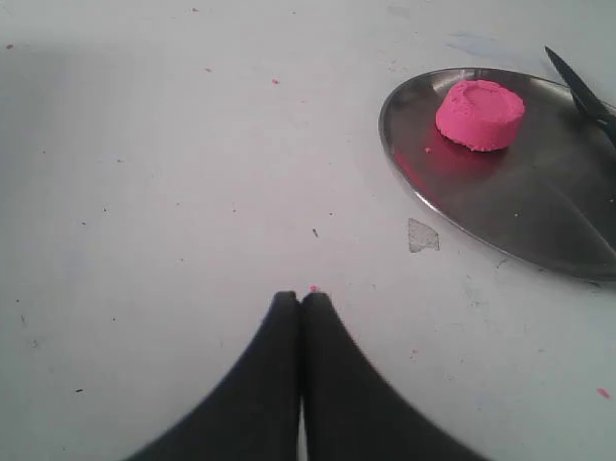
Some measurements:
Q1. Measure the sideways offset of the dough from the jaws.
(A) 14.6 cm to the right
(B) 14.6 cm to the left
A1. (A)

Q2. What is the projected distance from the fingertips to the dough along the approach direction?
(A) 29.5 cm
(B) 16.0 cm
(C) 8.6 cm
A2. (A)

